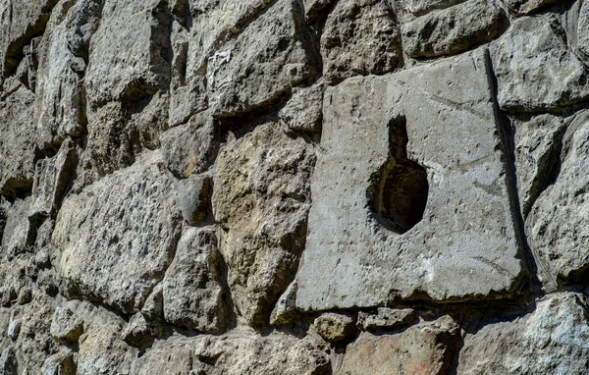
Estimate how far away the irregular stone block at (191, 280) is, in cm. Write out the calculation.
Edges: (196, 227), (196, 331)
Actual size ≈ 32.4 cm
Apparent size = 331 - 227 = 104 px
Focal length ≈ 1370 px
Distance = focal length · actual size / apparent size = 1370 · 32.4 / 104 = 426.8 cm
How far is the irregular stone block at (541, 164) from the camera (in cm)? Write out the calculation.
Edges: (551, 114), (523, 217)
Actual size ≈ 26.5 cm
Apparent size = √((551 - 523)² + (217 - 114)²) = 107 px
Distance = focal length · actual size / apparent size = 1370 · 26.5 / 107 = 339.3 cm
